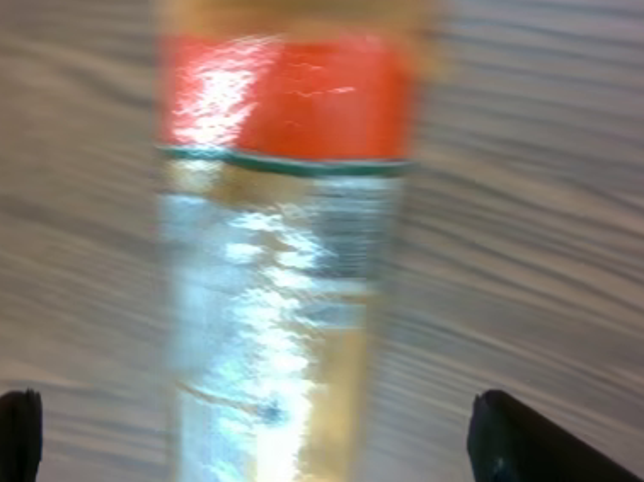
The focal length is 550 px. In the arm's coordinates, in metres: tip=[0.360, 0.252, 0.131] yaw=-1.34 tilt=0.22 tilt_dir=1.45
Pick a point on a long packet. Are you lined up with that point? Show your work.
Long packet: at (297, 17)
Going straight down, the gripper lands at: (323, 191)
Gap right in the picture ≈ -0.010 m
Gap up in the picture ≈ 0.065 m
Picture right, in the arm's axes = (cos(yaw), sin(yaw)) = (cos(-1.34), sin(-1.34)) = (0.229, -0.973)
Picture up, in the arm's axes = (-sin(yaw), cos(yaw)) = (0.973, 0.229)
Move = gap right * picture right + gap up * picture up = -0.010 * (0.229, -0.973) + 0.065 * (0.973, 0.229) = (0.061, 0.025) m
New position = tip + move = (0.360, 0.252) + (0.061, 0.025) = (0.421, 0.277) m
Distance to move = sqrt(0.061^2 + 0.025^2) = 0.066 m
Lined up (within 0.02 m)? 0.066 >= 0.02, so no
